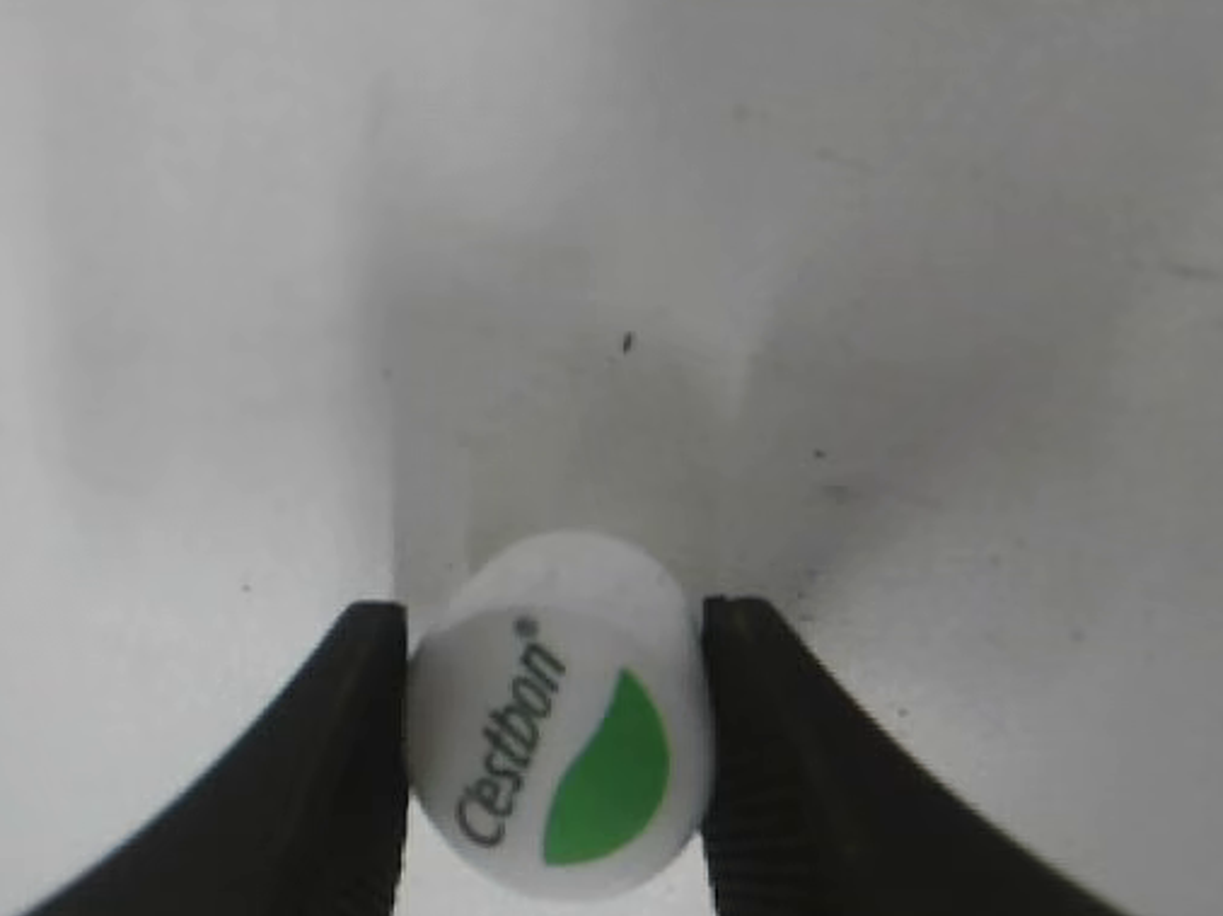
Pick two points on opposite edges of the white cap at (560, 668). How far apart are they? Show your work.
Physical size ~ 3.5 cm
Edges: (560, 532), (560, 900)
Size in pixels = 900 - 532 = 368 px
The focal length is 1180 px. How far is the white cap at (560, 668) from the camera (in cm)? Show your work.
Depth = focal length * physical size / size in pixels = 1180 * 3.5 / 368 = 11.2 cm
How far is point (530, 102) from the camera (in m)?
0.11
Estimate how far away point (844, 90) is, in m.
0.11
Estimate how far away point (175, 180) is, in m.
0.12
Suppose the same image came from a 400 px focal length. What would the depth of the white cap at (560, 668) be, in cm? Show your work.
Depth = focal length * physical size / size in pixels = 400 * 3.5 / 368 = 3.8 cm
